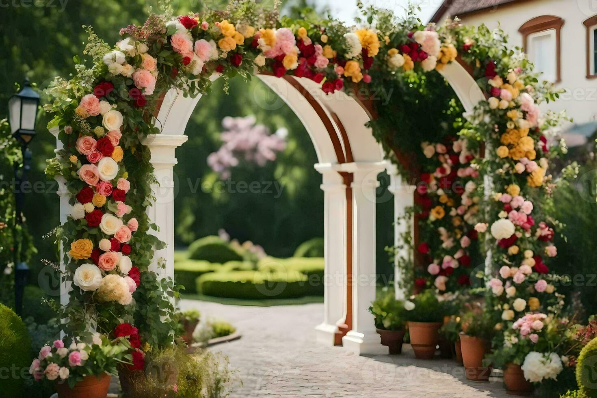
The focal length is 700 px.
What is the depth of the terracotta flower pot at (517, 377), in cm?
663.3
